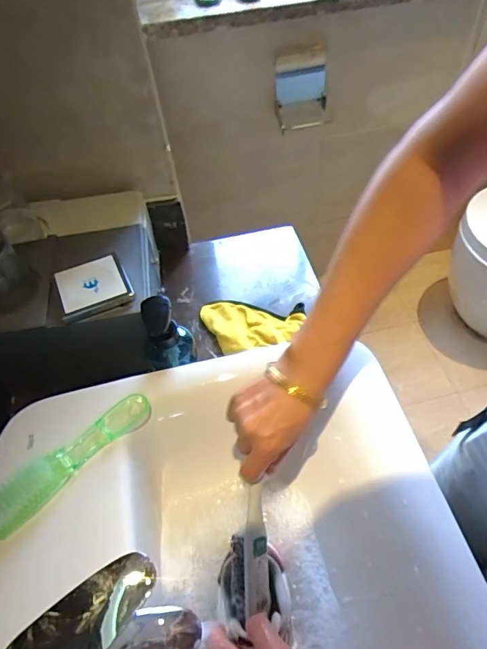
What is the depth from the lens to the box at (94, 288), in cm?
53.3
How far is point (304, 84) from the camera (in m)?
0.99
